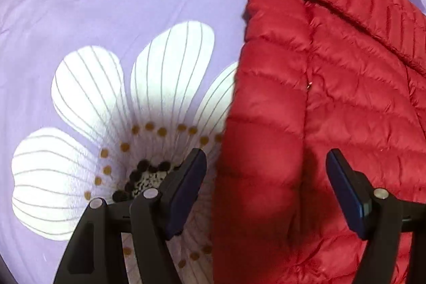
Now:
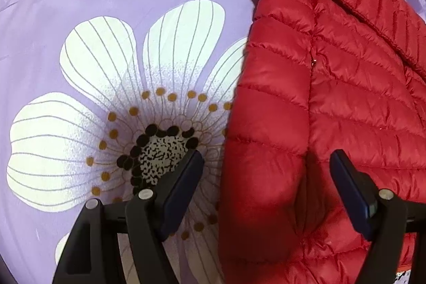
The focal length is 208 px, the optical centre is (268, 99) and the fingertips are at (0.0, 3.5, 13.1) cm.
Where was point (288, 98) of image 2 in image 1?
[281, 128]
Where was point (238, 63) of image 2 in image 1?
[229, 92]
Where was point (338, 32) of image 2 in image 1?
[336, 48]
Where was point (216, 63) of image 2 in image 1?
[206, 93]
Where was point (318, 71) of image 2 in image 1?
[314, 94]
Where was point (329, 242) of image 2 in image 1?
[323, 269]
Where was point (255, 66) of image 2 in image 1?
[245, 96]
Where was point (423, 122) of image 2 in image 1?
out of view
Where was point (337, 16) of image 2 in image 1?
[335, 30]
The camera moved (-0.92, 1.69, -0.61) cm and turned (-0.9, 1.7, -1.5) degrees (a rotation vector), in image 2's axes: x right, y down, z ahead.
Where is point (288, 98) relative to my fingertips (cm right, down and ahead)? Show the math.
In image 1: (281, 128)
Lens distortion: small
With the camera's turn undone = (281, 128) rotated by (0.9, -1.7, 1.5) degrees = (274, 125)
Parallax in y = 125 - 98 = 27 px
Pixels from centre = 125 - 99 = 26 px
Depth = (focal length · move down - pixels from centre · move ahead) / parallax = (208 · 1.69 - 26 · (-0.61)) / 27 = (351.52 - (-15.86)) / 27 = 367.38 / 27 = 13.6 cm
Right of the camera = (x - centre x) · depth / focal length = (288 - 268) · 13.6 / 208 = 1.3 cm
Down from the camera = (y - centre y) · depth / focal length = (98 - 99) · 13.6 / 208 = -0.1 cm
From the fingertips = (right, down, depth) - fingertips = (1.3, -0.1, 13.6) - (0.0, 3.5, 13.1) = (1.3, -3.6, 0.5) cm
Would closing now pinch that exact spot? no
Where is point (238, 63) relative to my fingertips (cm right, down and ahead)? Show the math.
In image 1: (229, 92)
Lens distortion: small
With the camera's turn undone = (229, 92) rotated by (0.9, -1.7, 1.5) degrees = (223, 88)
Parallax in y = 88 - 63 = 25 px
Pixels from centre = 88 - 99 = -11 px
Depth = (focal length · move down - pixels from centre · move ahead) / parallax = (208 · 1.69 - (-11) · (-0.61)) / 25 = (351.52 - 6.71) / 25 = 344.81 / 25 = 13.8 cm
Right of the camera = (x - centre x) · depth / focal length = (238 - 268) · 13.8 / 208 = -2.0 cm
Down from the camera = (y - centre y) · depth / focal length = (63 - 99) · 13.8 / 208 = -2.4 cm
From the fingertips = (right, down, depth) - fingertips = (-2.0, -2.4, 13.8) - (0.0, 3.5, 13.1) = (-2.0, -5.9, 0.7) cm
Would closing now pinch that exact spot? no
